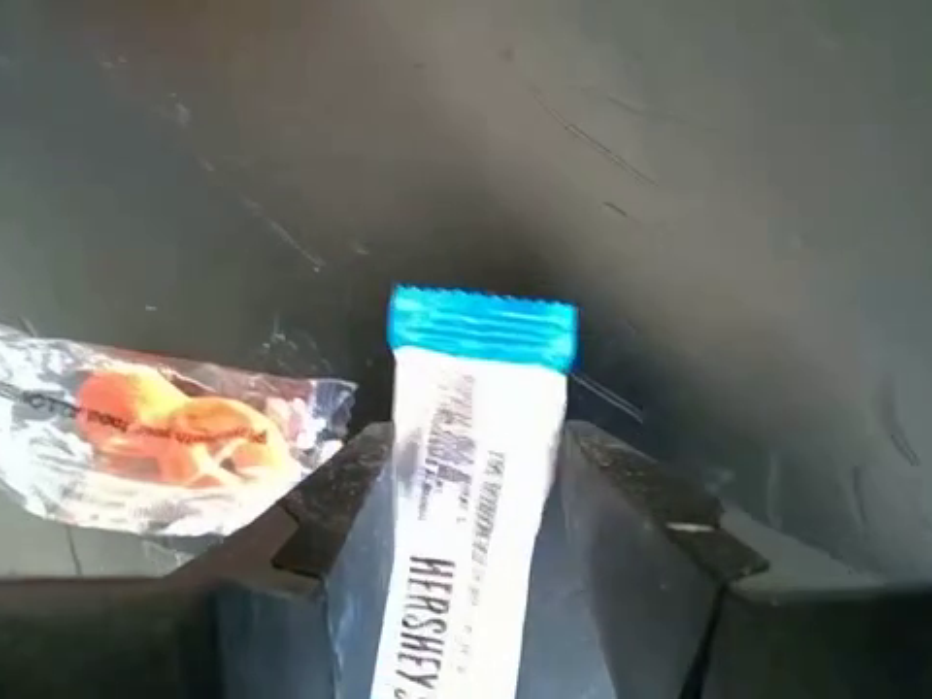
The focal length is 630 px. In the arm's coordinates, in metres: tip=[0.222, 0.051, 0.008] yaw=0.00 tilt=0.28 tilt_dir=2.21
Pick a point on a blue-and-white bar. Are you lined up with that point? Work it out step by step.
Blue-and-white bar: pixel (484, 332)
Where the gripper would land: (483, 450)
Offset right in the image ~ 0.000 m
Offset up in the image ~ 0.021 m
Image right, in the arm's axes = (cos(yaw), sin(yaw)) = (cos(0.00), sin(0.00)) = (1.000, 0.000)
Image up, in the arm's axes = (-sin(yaw), cos(yaw)) = (0.000, 1.000)
Move = offset right * image right + offset up * image up = 0.000 * (1.000, 0.000) + 0.021 * (0.000, 1.000) = (0.000, 0.021) m
Target = tip + move = (0.222, 0.051) + (0.000, 0.021) = (0.222, 0.072) m
Distance to move = sqrt(0.000**2 + 0.021**2) = 0.021 m
Lined up (within 0.02 m)? 0.021 >= 0.02, so no
